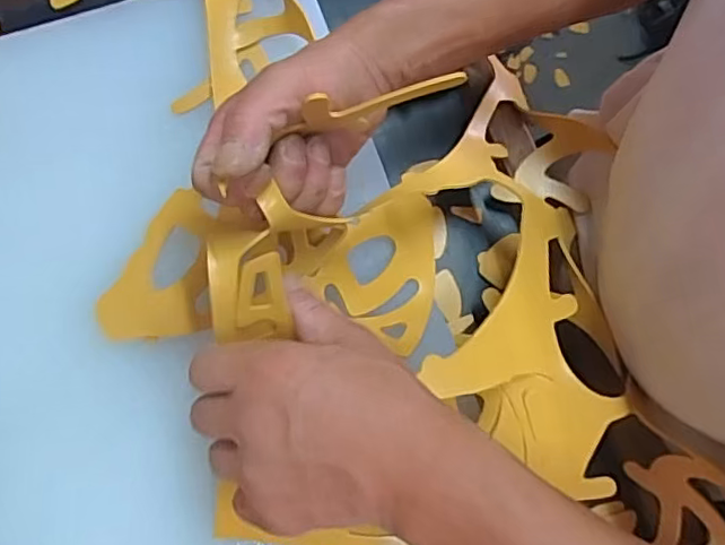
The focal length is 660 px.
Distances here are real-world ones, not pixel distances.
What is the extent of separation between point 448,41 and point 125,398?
0.429m

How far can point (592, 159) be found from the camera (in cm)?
49.2

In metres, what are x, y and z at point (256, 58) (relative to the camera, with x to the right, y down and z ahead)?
(-0.084, -0.172, 0.506)

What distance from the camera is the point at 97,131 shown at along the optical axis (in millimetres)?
509

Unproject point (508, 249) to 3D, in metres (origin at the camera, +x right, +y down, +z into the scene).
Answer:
(0.115, -0.021, 0.523)

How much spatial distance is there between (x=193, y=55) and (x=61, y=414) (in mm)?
328

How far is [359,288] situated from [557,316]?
132 millimetres

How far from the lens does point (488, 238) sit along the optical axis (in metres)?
0.532

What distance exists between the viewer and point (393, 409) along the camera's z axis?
31.5cm

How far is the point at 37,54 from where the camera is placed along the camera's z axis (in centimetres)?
49.0

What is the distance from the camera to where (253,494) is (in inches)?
12.75

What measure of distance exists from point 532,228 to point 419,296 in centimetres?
9.4

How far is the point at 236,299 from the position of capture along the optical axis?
370 mm

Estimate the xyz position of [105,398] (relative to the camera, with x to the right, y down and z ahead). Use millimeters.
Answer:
(-228, 107, 600)

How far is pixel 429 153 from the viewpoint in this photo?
532mm

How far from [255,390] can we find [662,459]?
292 millimetres

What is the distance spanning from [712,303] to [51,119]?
0.467 metres

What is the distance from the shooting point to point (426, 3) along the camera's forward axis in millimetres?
364
